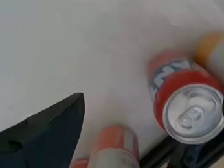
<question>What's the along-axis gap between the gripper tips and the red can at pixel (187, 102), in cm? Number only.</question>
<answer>6.4</answer>
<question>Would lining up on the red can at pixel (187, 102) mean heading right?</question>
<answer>Yep.</answer>
